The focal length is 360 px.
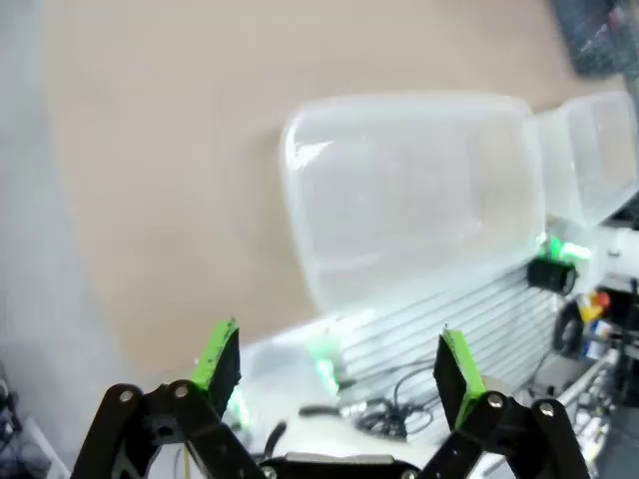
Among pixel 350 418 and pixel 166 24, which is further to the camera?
pixel 350 418

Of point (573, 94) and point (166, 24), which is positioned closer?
point (166, 24)

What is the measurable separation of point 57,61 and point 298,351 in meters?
0.554

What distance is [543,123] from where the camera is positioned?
55.5cm

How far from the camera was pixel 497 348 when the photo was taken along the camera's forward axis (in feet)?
2.557

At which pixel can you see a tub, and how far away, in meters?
[415,194], 0.472 meters

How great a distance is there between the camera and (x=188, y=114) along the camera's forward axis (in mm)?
363

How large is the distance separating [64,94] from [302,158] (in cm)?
29.2

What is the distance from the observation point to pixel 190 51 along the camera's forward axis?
1.161ft

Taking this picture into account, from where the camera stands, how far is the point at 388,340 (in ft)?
2.172

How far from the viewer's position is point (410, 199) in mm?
470

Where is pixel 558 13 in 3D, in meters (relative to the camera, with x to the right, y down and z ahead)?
(0.512, -0.495, 0.536)

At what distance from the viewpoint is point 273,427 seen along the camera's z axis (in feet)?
1.349

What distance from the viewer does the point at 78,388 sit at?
80.6 centimetres

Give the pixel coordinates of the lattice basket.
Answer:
[598, 35]

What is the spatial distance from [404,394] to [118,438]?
2.321ft

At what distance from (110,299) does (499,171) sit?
1.900 feet

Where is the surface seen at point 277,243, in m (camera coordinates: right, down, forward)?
(-0.049, -0.001, 0.416)

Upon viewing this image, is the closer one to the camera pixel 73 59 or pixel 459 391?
pixel 459 391
